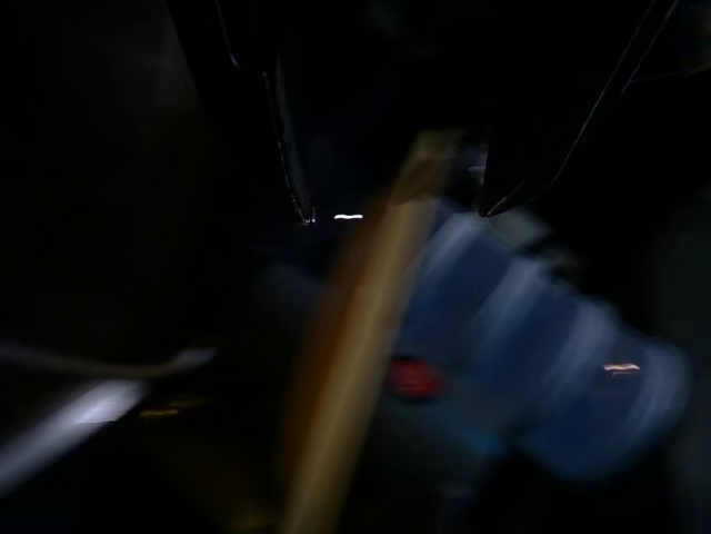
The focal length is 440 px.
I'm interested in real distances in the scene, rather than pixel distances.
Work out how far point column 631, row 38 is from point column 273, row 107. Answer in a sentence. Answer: The straight-line distance between point column 631, row 38 and point column 273, row 107 is 54 mm.
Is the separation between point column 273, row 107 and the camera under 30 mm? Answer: no
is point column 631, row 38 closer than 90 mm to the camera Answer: yes
